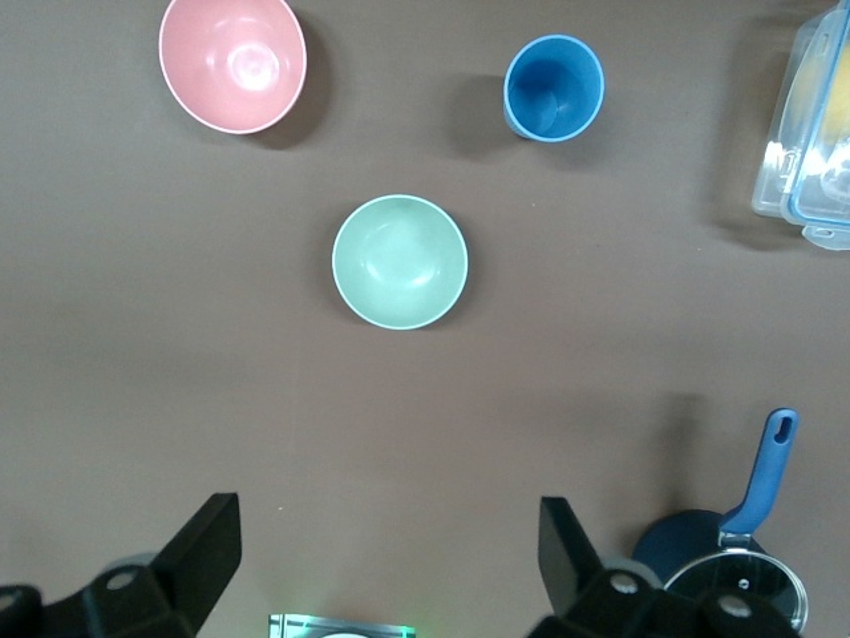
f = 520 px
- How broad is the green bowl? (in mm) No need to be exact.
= 136
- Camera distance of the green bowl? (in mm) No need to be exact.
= 553
